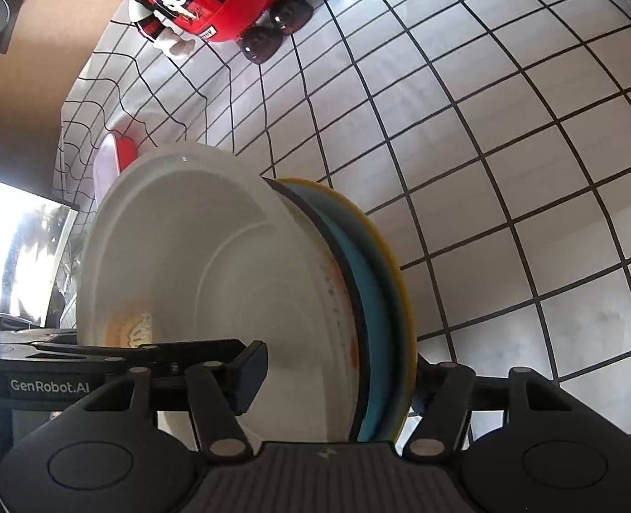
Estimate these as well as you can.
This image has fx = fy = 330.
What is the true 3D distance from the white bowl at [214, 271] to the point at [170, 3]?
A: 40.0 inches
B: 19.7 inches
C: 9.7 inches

C

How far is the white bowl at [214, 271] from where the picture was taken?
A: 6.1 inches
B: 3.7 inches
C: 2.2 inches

A

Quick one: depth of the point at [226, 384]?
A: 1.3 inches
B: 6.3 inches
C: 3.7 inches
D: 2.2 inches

C

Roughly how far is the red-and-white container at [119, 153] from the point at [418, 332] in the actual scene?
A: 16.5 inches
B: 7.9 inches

A

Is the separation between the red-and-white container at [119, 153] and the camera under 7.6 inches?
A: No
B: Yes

A

